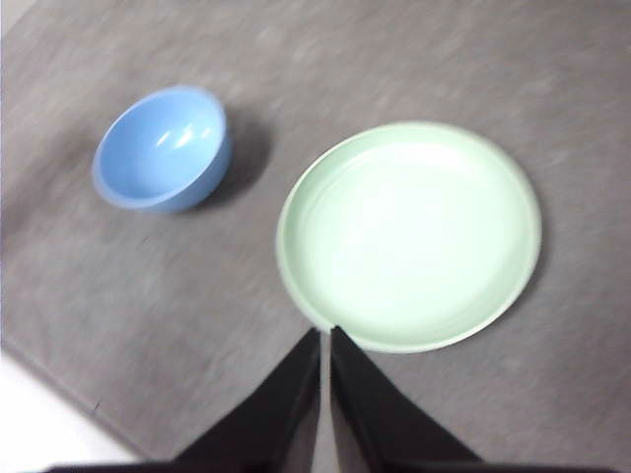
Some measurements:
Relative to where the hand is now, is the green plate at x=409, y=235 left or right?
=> Right.
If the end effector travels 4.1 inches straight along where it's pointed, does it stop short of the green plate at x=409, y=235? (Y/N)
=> Y.
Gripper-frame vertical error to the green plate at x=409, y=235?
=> 2.4 inches down.
